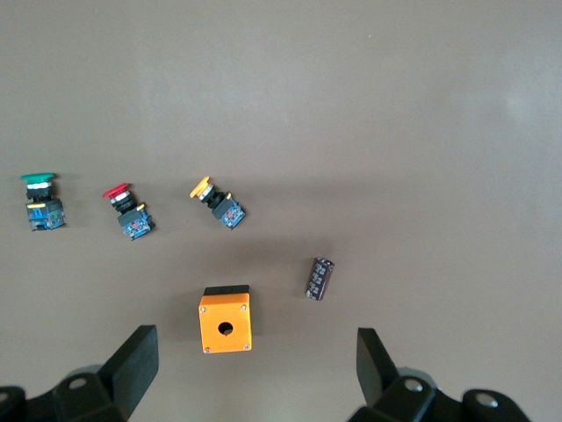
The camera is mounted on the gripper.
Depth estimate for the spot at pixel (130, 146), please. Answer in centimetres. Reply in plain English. In this image, the depth of the spot at pixel (130, 146) is roughly 48.7 centimetres.
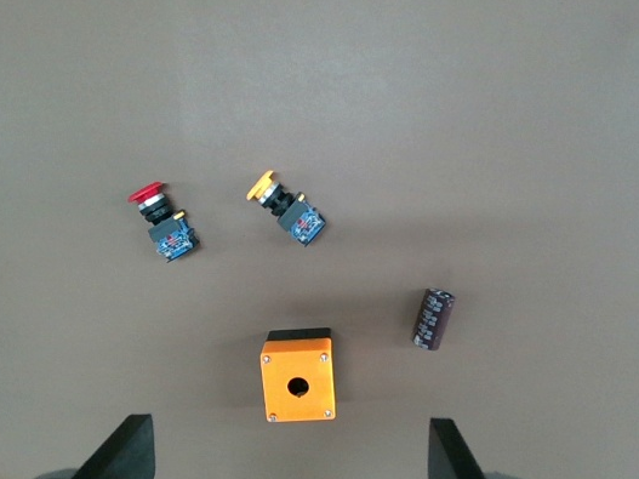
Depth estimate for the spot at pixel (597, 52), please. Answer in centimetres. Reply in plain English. In this image, the depth of the spot at pixel (597, 52) is roughly 46.1 centimetres.
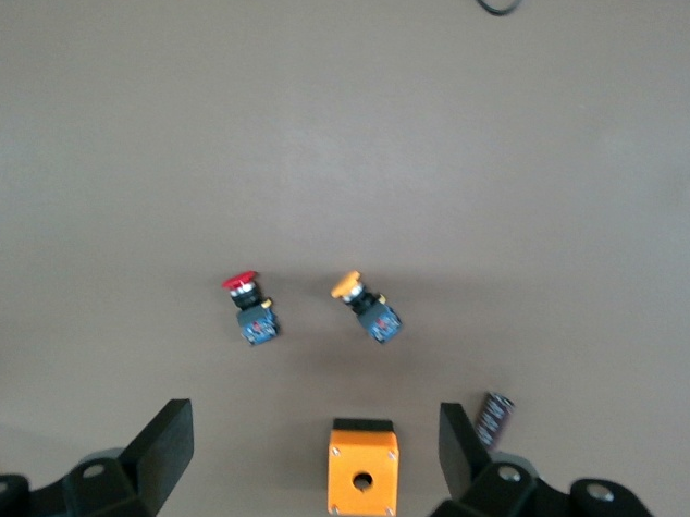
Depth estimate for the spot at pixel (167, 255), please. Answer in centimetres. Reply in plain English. In this image, the depth of the spot at pixel (167, 255) is roughly 48.6 centimetres.
